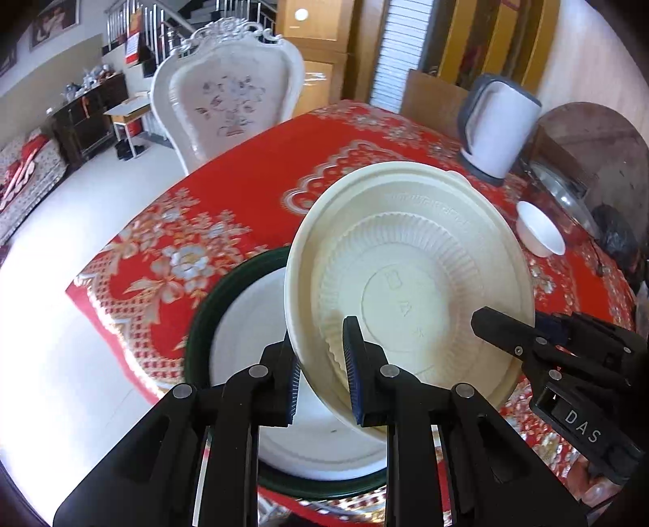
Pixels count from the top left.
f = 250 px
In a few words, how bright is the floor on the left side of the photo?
Very bright, nearly overexposed

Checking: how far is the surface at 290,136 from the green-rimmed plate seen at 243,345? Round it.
Approximately 43 centimeters.

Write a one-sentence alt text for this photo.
A black robotic gripper reaches toward a cream-coloured basin on a table with a red floral tablecloth.

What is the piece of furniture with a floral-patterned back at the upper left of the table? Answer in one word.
Chair

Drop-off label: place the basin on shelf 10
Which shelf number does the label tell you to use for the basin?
The label says to use shelf 10.

